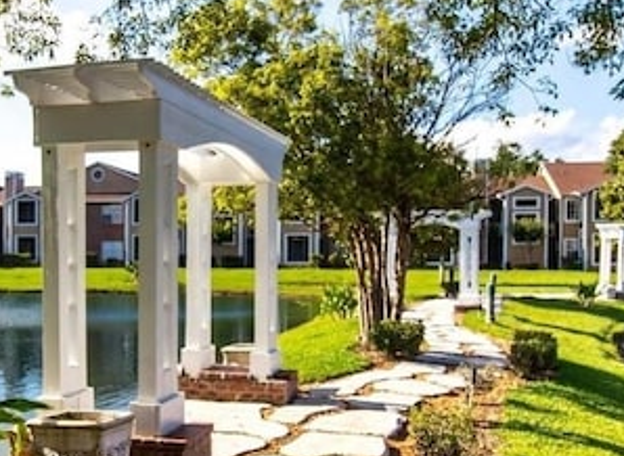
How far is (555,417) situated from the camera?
8.70 metres

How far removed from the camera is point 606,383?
11.6 meters

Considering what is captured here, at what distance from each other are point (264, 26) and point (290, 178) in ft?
7.29

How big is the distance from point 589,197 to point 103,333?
119 feet

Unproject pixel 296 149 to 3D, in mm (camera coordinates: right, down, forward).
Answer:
(-224, -1036, 11393)

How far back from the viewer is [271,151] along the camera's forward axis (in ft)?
28.6

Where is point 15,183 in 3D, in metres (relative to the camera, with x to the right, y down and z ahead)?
(-17.15, -2.58, 48.12)

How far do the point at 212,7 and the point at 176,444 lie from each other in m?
5.19

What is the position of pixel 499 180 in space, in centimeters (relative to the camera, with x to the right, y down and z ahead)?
(305, -75, 1410)

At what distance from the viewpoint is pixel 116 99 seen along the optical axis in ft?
18.3

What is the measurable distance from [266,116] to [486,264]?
38646mm

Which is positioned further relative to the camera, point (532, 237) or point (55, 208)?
point (532, 237)

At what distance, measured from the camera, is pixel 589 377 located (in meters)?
11.7

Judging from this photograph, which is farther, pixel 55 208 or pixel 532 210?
pixel 532 210

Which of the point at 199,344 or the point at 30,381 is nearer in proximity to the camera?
the point at 199,344

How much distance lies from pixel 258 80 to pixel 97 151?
560cm

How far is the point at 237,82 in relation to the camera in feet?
37.7

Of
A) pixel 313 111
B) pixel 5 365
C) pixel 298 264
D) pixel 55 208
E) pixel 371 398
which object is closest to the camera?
pixel 55 208

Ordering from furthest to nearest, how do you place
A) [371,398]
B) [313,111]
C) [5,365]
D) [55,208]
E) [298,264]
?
[298,264]
[5,365]
[313,111]
[371,398]
[55,208]

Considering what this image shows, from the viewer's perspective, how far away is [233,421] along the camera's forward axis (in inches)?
287

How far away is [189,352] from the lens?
8.80 meters

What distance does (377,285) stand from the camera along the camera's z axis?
42.9 ft

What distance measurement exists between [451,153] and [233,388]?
5827 millimetres
